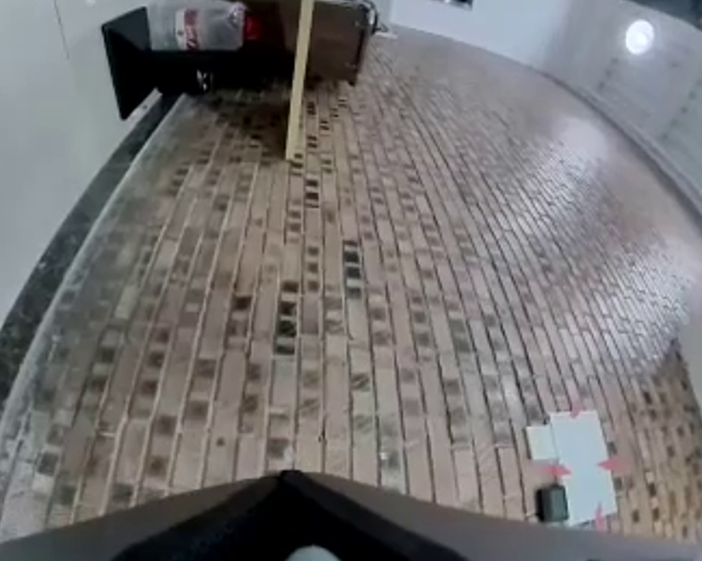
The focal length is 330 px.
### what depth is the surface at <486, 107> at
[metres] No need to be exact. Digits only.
2.34

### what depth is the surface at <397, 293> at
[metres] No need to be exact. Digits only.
0.91

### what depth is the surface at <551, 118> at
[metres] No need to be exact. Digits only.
2.82

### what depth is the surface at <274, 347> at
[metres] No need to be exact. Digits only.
0.71

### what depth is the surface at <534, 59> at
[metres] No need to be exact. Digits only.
4.89

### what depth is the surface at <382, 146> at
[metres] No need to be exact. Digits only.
1.46

